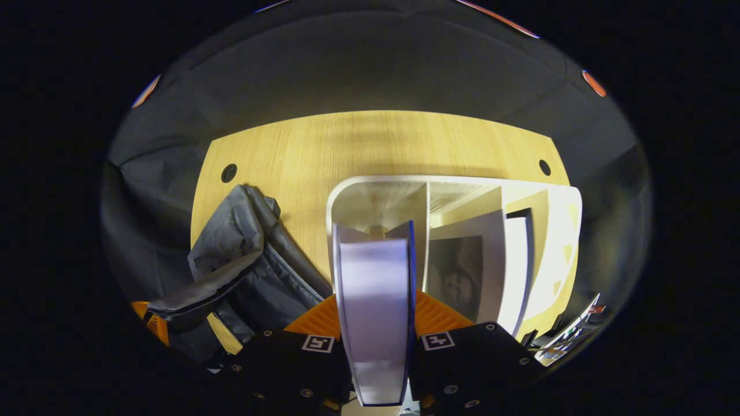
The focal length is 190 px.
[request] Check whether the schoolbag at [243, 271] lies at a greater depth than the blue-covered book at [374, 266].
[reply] yes
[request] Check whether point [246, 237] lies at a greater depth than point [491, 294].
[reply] yes
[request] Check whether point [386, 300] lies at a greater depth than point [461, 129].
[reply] no
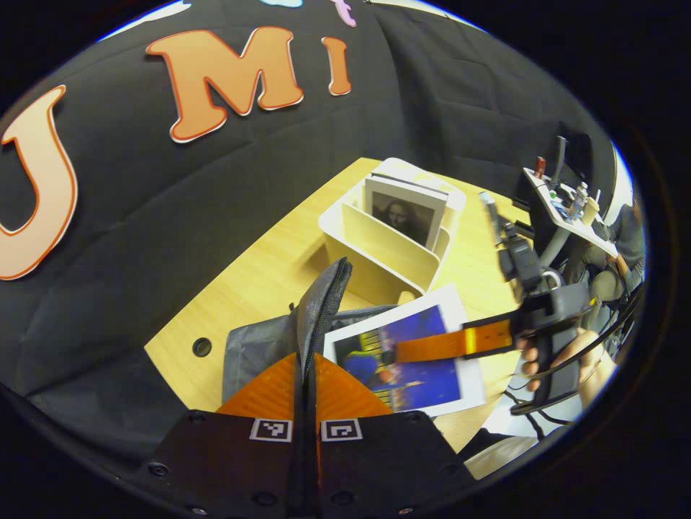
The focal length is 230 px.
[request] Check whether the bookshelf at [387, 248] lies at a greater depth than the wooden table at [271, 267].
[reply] no
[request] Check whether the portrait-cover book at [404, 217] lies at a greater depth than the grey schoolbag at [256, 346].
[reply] yes
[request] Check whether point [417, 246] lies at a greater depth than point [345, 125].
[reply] no
